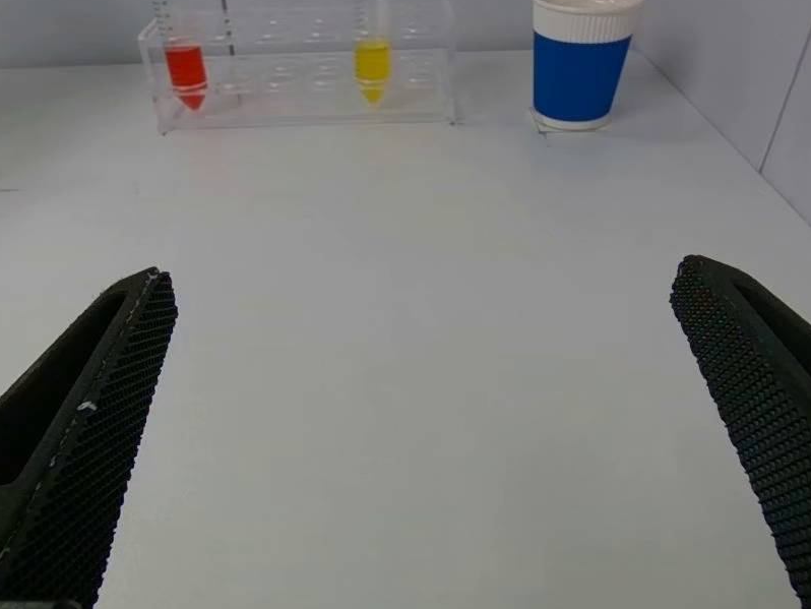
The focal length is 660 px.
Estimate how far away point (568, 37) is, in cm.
45.7
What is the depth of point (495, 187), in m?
0.440
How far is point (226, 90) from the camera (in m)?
0.566
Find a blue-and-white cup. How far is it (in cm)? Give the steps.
Location: (586, 10)
Edges: (534, 55), (625, 55)
Span in the image = 625 - 534 = 91 px
Real span ≈ 6.3 cm
Depth = focal length · real span / span in the image = 660 · 6.3 / 91 = 45.7 cm
